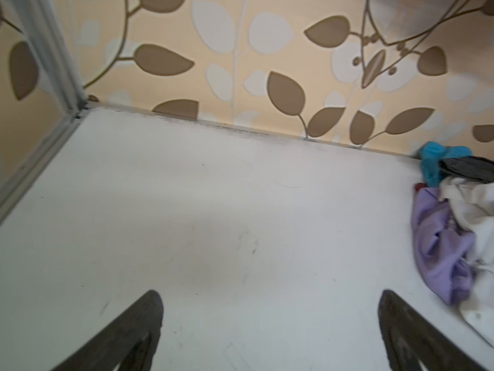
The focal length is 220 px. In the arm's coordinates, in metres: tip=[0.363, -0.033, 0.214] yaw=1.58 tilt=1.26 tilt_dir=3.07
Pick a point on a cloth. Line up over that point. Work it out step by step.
Cloth: pixel (441, 243)
Where the gripper would land: (223, 369)
Error right in the image: about 0.348 m
Error up in the image: about 0.158 m
Image right, in the arm's axes = (cos(yaw), sin(yaw)) = (cos(1.58), sin(1.58)) = (-0.009, 1.000)
Image up, in the arm's axes = (-sin(yaw), cos(yaw)) = (-1.000, -0.009)
Move = error right * image right + error up * image up = 0.348 * (-0.009, 1.000) + 0.158 * (-1.000, -0.009) = (-0.161, 0.347) m
Goal = tip + move = (0.363, -0.033) + (-0.161, 0.347) = (0.202, 0.314) m
Distance to move = sqrt((-0.161)^2 + 0.347^2) = 0.383 m
Lined up before moving (within 0.02 m)? 0.383 >= 0.02, so no
